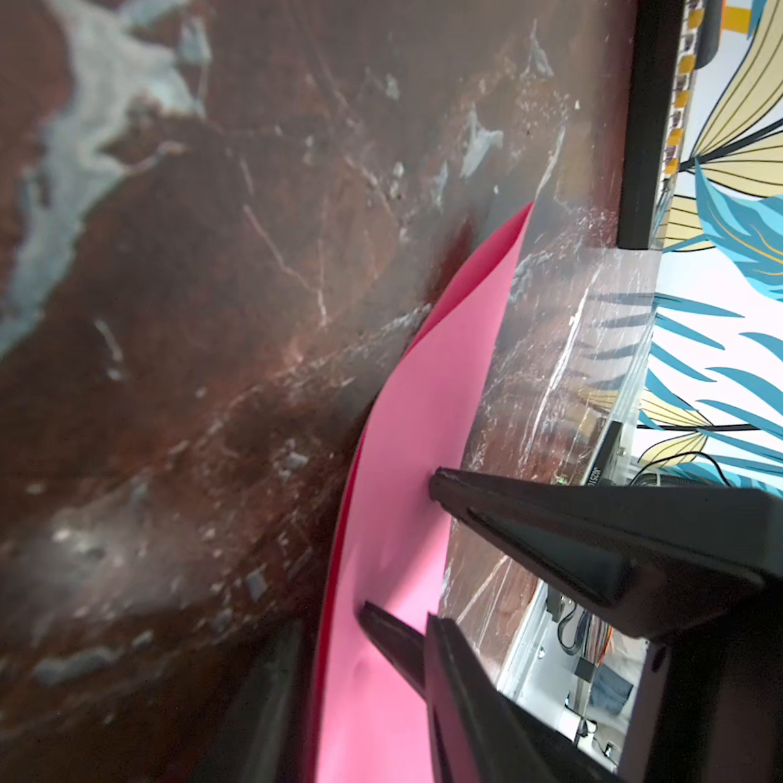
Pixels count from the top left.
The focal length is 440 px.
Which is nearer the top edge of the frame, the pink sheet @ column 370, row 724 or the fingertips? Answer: The fingertips.
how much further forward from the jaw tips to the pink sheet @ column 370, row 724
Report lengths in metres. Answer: About 0.010 m.
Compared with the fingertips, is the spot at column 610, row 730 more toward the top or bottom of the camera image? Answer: Bottom.
